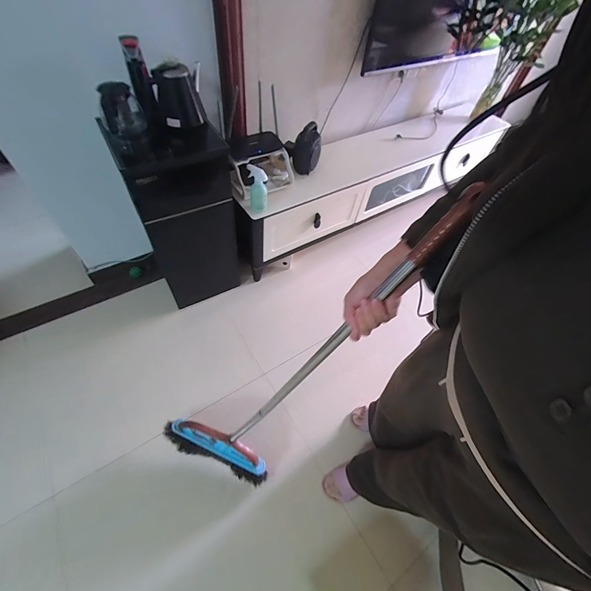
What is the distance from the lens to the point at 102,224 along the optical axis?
127.4cm

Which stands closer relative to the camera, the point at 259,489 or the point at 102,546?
the point at 102,546

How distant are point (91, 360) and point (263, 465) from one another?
795 mm

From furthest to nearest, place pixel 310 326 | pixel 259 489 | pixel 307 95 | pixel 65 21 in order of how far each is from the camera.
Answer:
pixel 310 326 > pixel 307 95 > pixel 259 489 > pixel 65 21

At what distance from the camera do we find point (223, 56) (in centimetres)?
110.4

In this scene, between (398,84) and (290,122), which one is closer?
(290,122)

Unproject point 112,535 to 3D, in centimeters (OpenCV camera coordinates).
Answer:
(-53.9, 70.4, 87.5)

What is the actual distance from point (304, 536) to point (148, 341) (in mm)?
966

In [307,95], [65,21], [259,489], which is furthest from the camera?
[307,95]

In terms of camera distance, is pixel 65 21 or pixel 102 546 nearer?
pixel 65 21

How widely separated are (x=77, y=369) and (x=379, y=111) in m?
1.94

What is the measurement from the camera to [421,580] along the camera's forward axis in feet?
3.08

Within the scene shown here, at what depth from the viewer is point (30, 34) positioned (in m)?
0.75

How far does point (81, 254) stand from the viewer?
51.47 inches

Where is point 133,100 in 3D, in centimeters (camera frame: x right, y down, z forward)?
(-48.0, -57.8, 88.1)

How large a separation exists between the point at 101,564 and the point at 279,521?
532 mm

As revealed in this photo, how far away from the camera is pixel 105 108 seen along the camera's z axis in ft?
2.69

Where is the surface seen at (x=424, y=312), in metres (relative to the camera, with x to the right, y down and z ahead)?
(0.270, 0.035, 0.620)

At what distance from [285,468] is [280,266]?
93.8cm

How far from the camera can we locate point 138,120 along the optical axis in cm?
92.6

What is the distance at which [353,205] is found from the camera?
1.57 metres

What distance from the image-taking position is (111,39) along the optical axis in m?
0.83

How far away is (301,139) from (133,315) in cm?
115.9
